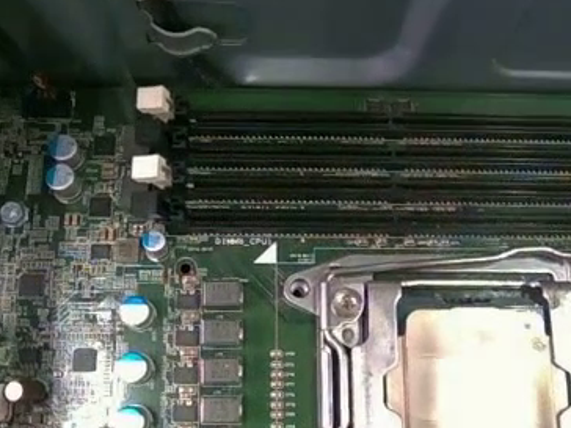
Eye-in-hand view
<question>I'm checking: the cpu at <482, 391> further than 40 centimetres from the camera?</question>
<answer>no</answer>
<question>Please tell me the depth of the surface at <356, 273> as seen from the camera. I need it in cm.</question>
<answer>I'd say 17.5 centimetres.</answer>
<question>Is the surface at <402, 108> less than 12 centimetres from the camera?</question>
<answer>no</answer>
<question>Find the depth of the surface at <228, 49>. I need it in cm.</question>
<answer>18.5 centimetres.</answer>
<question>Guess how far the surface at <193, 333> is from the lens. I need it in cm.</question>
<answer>It's about 17.1 centimetres away.</answer>
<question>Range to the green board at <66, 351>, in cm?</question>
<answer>I'd estimate 16.9 centimetres.</answer>
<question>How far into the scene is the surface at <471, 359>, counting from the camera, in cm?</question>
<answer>It's about 16.5 centimetres away.</answer>
